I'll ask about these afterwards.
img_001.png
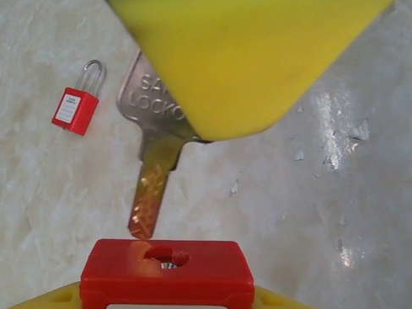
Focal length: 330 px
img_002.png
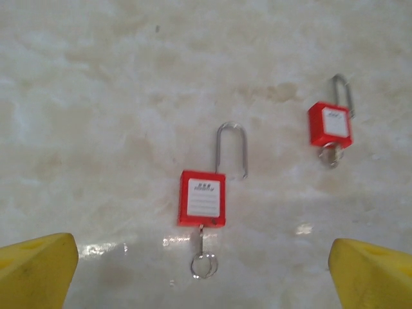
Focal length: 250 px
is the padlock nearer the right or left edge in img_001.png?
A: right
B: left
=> B: left
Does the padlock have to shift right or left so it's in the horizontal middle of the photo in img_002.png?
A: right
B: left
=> B: left
